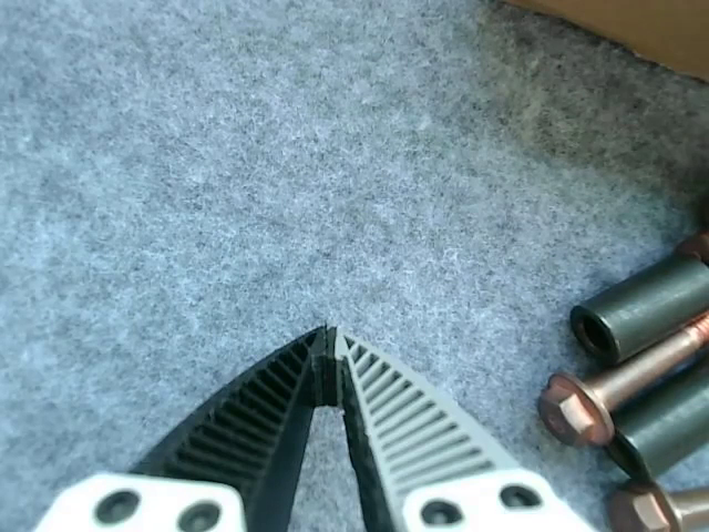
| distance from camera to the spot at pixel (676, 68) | 5.8 inches |
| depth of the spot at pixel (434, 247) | 5.5 inches |
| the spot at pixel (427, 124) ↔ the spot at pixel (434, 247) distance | 1.4 inches |
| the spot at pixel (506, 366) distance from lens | 5.5 inches |
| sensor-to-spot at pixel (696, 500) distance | 5.1 inches |
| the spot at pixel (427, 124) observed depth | 5.5 inches |
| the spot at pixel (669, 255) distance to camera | 5.8 inches |
